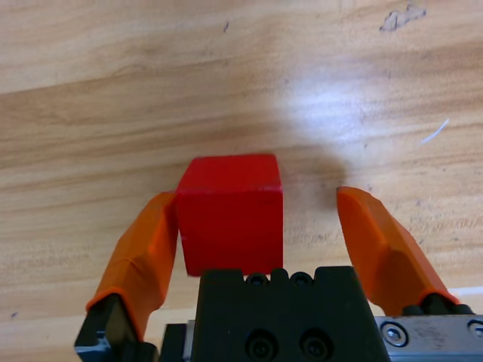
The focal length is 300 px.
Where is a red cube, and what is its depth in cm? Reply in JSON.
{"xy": [230, 196], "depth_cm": 10.7}
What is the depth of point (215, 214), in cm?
11.0
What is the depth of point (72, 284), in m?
0.182
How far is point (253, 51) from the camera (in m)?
0.127
